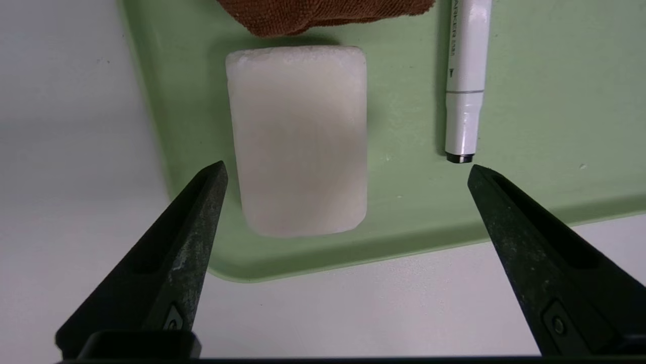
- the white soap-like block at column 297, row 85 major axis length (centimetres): 8.6
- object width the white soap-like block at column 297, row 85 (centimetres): 6.0
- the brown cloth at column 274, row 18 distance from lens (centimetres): 10.9
